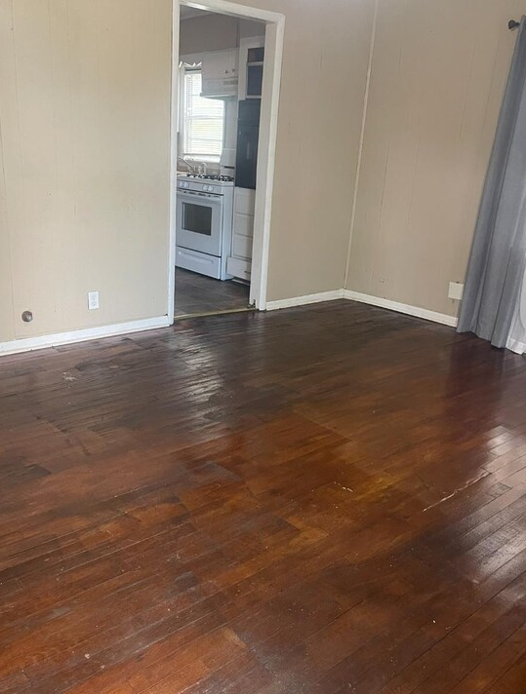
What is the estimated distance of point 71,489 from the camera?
2.52 meters

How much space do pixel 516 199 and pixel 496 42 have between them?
1222 millimetres

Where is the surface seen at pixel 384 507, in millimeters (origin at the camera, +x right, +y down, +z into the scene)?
(512, 675, 2549)

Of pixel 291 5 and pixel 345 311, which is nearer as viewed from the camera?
pixel 291 5

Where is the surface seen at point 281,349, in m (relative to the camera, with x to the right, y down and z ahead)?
(0.14, 0.02, 4.43)

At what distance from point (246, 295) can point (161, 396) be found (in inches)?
98.8

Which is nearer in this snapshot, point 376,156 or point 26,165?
point 26,165

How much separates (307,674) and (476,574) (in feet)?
2.58

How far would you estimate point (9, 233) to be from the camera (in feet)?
12.4

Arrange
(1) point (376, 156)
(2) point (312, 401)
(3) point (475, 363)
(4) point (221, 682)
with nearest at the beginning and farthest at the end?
1. (4) point (221, 682)
2. (2) point (312, 401)
3. (3) point (475, 363)
4. (1) point (376, 156)

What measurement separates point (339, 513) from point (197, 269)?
448 cm

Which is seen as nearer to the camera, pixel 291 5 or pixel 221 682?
pixel 221 682

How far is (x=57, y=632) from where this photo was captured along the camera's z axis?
70.8 inches

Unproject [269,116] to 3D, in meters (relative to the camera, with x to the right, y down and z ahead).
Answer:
(0.06, -1.87, 4.93)

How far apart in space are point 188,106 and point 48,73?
391 cm

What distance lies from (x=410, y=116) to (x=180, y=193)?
8.38 ft

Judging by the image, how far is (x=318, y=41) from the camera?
5006mm

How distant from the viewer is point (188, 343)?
441cm

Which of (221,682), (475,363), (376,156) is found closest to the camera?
(221,682)

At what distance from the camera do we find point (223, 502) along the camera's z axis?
8.19 feet

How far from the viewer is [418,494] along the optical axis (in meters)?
2.65

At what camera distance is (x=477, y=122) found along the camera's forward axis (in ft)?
15.7

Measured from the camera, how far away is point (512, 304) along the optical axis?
4.63 meters
